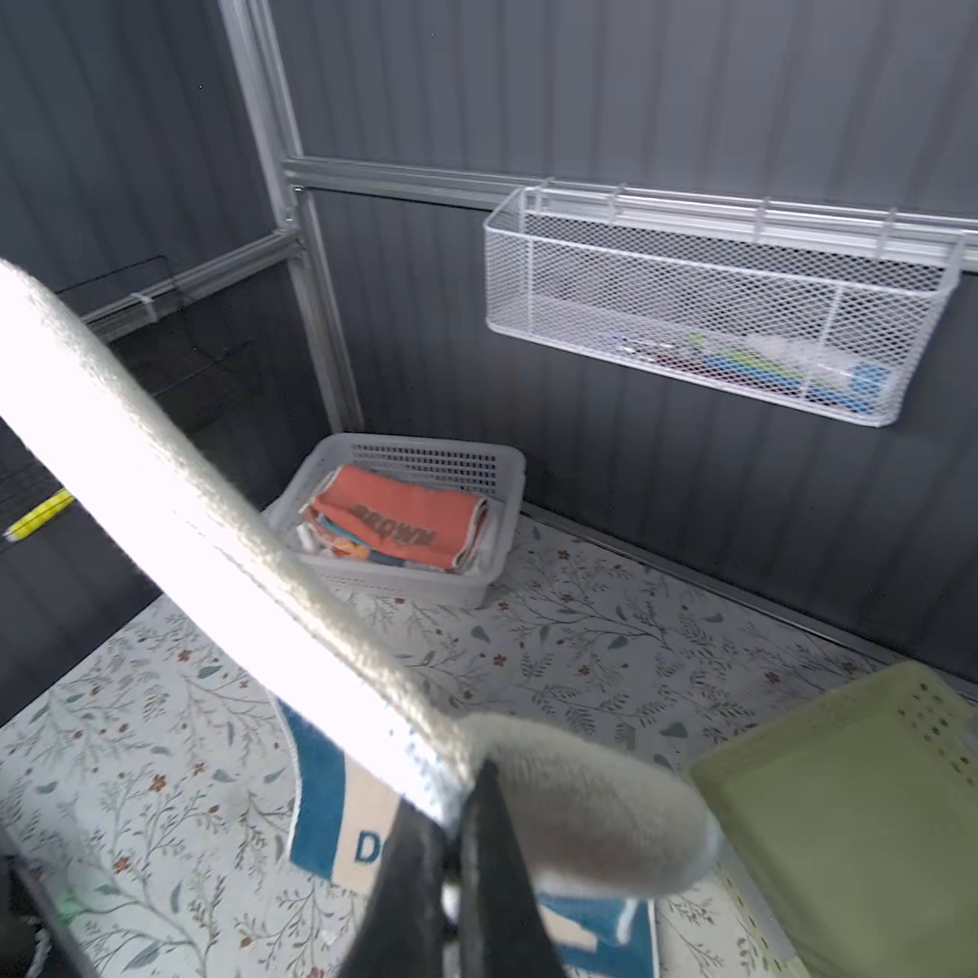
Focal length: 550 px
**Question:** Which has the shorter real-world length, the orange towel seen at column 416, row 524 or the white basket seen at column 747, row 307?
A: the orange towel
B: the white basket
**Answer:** A: the orange towel

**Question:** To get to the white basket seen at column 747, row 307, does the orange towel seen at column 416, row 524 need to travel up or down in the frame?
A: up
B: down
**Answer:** A: up

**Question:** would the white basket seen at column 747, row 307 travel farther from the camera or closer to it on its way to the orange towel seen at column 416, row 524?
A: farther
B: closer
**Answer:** A: farther

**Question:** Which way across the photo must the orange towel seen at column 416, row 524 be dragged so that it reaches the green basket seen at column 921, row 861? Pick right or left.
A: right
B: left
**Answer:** A: right

